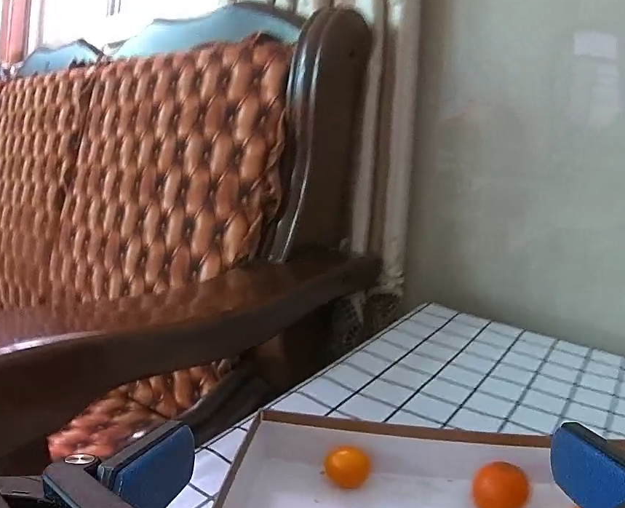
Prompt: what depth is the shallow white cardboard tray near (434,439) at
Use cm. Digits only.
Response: 37.6

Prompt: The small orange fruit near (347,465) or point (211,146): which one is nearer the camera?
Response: small orange fruit near (347,465)

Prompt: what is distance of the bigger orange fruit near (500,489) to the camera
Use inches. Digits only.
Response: 13.0

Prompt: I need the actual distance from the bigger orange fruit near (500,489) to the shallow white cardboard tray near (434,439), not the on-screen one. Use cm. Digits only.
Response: 6.4

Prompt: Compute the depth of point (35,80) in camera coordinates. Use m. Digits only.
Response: 1.060

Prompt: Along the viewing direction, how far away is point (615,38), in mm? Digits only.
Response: 571

